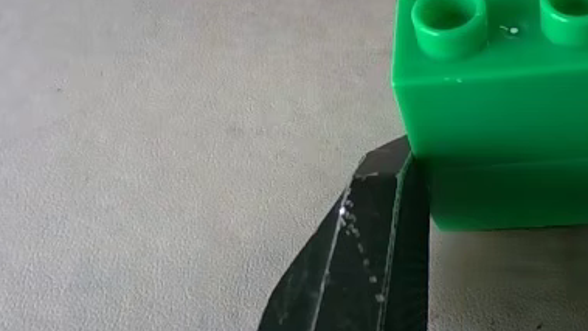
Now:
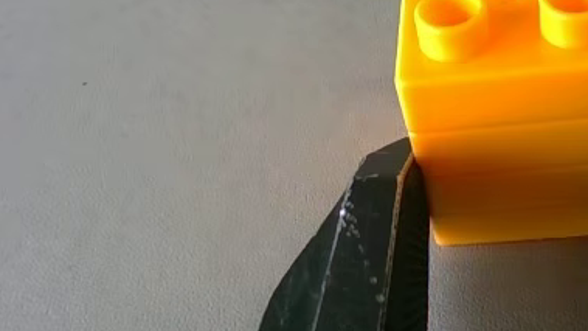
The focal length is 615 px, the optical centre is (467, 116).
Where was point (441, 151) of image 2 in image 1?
moved
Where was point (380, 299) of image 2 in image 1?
on the gripper
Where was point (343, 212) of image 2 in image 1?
on the gripper
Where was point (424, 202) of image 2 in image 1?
on the gripper
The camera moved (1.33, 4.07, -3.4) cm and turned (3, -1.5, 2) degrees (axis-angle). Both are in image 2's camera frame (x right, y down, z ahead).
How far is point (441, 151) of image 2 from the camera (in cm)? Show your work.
In image 1: it moved, so can't triangulate
Estimated depth ~ 8.8 cm
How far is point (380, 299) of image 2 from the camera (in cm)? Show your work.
In image 1: it moves with the camera, so can't triangulate
Estimated depth ~ 6.2 cm
